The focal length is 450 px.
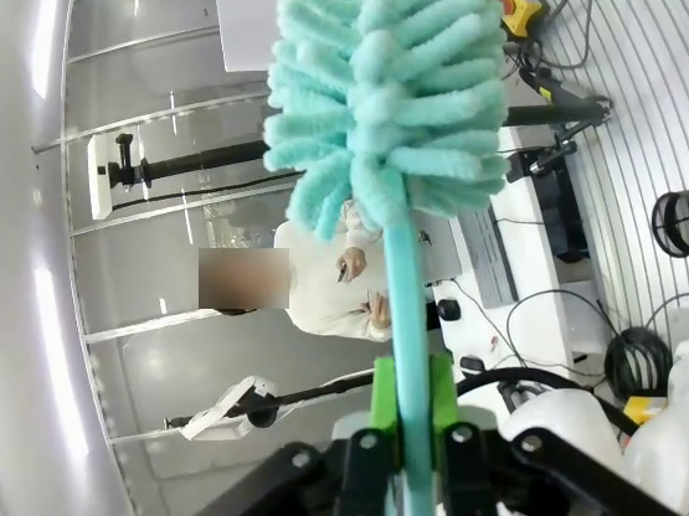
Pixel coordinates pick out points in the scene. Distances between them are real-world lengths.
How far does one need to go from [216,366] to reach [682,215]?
2.248 meters

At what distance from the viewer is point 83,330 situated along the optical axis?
7.374 ft

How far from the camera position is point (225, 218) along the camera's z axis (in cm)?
248.6

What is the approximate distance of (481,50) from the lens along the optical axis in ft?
0.380

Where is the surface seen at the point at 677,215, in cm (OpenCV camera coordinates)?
(37.5, -4.9, 41.3)

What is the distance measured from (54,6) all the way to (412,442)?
3.619m

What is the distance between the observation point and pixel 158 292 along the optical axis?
234.5 centimetres

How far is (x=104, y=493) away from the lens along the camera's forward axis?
2.077m

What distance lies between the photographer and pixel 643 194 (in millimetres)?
557

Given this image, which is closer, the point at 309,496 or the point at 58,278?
the point at 309,496

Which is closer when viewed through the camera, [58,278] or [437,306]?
[437,306]

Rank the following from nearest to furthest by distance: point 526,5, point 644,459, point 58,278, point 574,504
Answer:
1. point 574,504
2. point 644,459
3. point 526,5
4. point 58,278

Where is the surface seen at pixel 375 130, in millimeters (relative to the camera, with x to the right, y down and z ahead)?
(8, -34, 116)

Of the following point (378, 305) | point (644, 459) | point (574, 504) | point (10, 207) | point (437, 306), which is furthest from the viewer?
point (10, 207)

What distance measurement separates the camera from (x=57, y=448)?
5.919 ft

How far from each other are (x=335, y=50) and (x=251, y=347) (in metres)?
2.329

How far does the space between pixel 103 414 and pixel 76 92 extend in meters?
2.061

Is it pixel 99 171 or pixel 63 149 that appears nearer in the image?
pixel 99 171

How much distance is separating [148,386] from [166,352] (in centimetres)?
21.6

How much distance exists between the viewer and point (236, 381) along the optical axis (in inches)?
90.03

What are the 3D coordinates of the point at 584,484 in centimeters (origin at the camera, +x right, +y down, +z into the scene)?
(5.0, 4.7, 7.7)

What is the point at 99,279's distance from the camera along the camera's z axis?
2.317 m

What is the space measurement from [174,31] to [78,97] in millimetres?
796
